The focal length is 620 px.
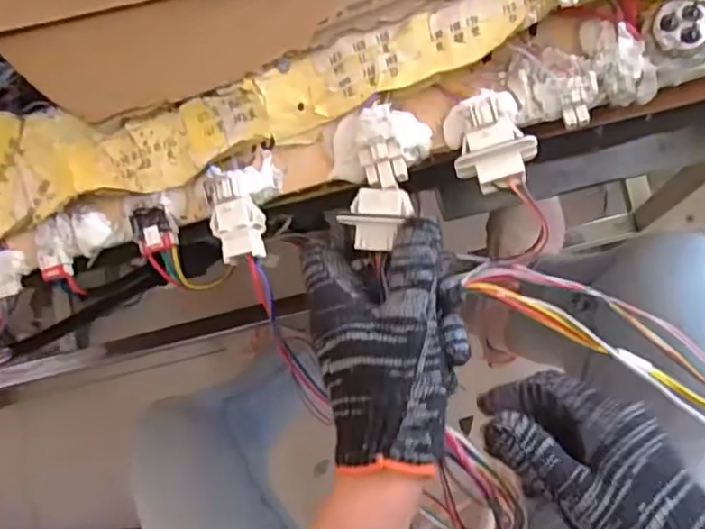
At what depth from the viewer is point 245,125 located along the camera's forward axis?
0.350 meters

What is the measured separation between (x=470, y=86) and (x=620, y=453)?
202 millimetres

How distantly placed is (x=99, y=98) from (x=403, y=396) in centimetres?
24.0

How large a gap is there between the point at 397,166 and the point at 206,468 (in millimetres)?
442

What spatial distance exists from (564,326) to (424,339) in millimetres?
114

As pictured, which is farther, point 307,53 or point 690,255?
point 690,255

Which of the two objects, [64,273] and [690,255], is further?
[690,255]

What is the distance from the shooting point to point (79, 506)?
1179mm

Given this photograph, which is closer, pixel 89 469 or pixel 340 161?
pixel 340 161

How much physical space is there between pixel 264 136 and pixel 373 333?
0.128 m

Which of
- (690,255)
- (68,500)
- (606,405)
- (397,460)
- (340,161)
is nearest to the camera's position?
(397,460)

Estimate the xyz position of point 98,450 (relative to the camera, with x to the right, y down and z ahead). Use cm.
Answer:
(-46.6, 34.9, 120.3)

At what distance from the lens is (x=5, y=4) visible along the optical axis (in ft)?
1.295

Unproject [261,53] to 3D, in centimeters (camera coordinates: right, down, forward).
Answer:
(-4.7, -11.5, 35.4)

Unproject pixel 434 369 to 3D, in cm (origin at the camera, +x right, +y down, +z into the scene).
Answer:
(4.0, 5.0, 29.2)

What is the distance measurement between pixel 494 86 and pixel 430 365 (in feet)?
0.489

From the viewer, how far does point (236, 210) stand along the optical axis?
33.6 centimetres

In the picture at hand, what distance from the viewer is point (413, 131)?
32.7 centimetres

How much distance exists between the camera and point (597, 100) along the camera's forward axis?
0.311 meters

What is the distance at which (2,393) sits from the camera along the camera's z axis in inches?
48.32

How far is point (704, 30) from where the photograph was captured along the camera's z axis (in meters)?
0.290

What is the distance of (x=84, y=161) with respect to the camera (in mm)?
375

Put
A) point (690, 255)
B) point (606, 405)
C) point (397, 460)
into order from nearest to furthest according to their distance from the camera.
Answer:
point (397, 460), point (606, 405), point (690, 255)
